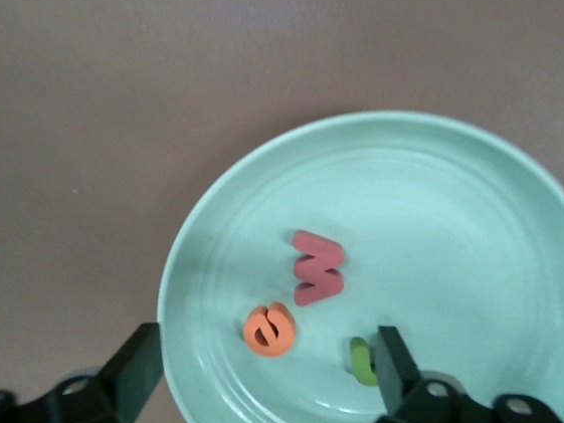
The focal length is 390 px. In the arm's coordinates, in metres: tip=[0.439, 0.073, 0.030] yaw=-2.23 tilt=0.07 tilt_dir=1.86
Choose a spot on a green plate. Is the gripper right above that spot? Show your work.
Green plate: pixel (497, 255)
Going straight down, the gripper lands at: (277, 308)
Error right in the picture ≈ 0.105 m
Error up in the picture ≈ 0.026 m
Picture right, in the arm's axes = (cos(yaw), sin(yaw)) = (cos(-2.23), sin(-2.23)) = (-0.612, -0.790)
Picture up, in the arm's axes = (-sin(yaw), cos(yaw)) = (0.790, -0.612)
Move = error right × picture right + error up × picture up = 0.105 × (-0.612, -0.790) + 0.026 × (0.790, -0.612) = (-0.044, -0.099) m
New position = tip + move = (0.439, 0.073) + (-0.044, -0.099) = (0.395, -0.026) m
Length of the move = √((-0.044)² + (-0.099)²) = 0.108 m
Lined up (within 0.02 m)? 0.108 ≥ 0.02, so no
